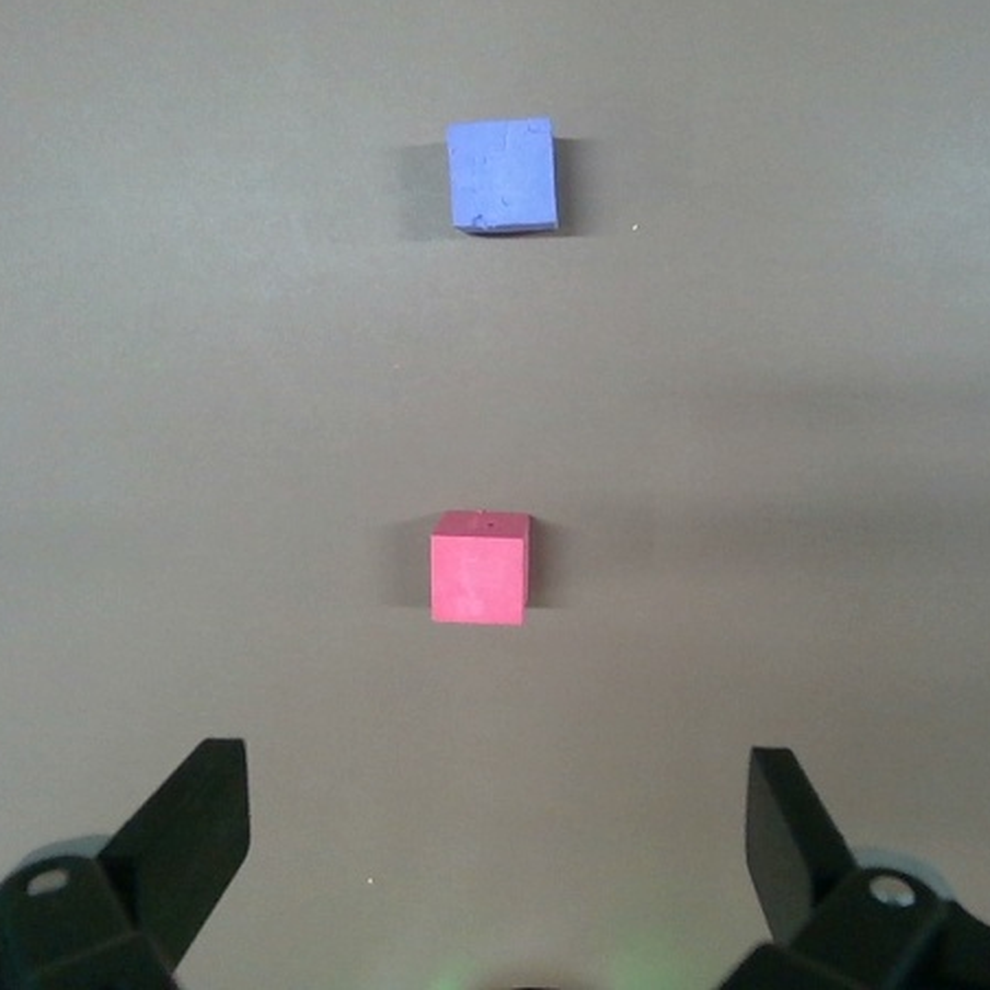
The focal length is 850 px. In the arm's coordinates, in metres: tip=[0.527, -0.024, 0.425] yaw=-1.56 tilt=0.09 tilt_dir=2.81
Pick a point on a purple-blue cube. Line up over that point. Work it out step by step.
Purple-blue cube: pixel (502, 171)
Going straight down, the gripper lands at: (555, 457)
Gap right in the image ≈ -0.025 m
Gap up in the image ≈ 0.179 m
Image right, in the arm's axes = (cos(yaw), sin(yaw)) = (cos(-1.56), sin(-1.56)) = (0.011, -1.000)
Image up, in the arm's axes = (-sin(yaw), cos(yaw)) = (1.000, 0.011)
Move = gap right · image right + gap up · image up = -0.025 · (0.011, -1.000) + 0.179 · (1.000, 0.011) = (0.179, 0.027) m
New position = tip + move = (0.527, -0.024) + (0.179, 0.027) = (0.706, 0.003) m
Distance to move = √(0.179² + 0.027²) = 0.181 m
Lined up already (within 0.02 m)? 0.181 ≥ 0.02, so no
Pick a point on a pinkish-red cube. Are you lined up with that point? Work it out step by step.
Pinkish-red cube: pixel (480, 566)
Going straight down, the gripper lands at: (555, 457)
Gap right in the image ≈ -0.048 m
Gap up in the image ≈ -0.061 m
Image right, in the arm's axes = (cos(yaw), sin(yaw)) = (cos(-1.56), sin(-1.56)) = (0.011, -1.000)
Image up, in the arm's axes = (-sin(yaw), cos(yaw)) = (1.000, 0.011)
Move = gap right · image right + gap up · image up = -0.048 · (0.011, -1.000) + (-0.061) · (1.000, 0.011) = (-0.062, 0.047) m
New position = tip + move = (0.527, -0.024) + (-0.062, 0.047) = (0.465, 0.023) m
Distance to move = √((-0.062)² + 0.047²) = 0.078 m
Lined up (within 0.02 m)? 0.078 ≥ 0.02, so no
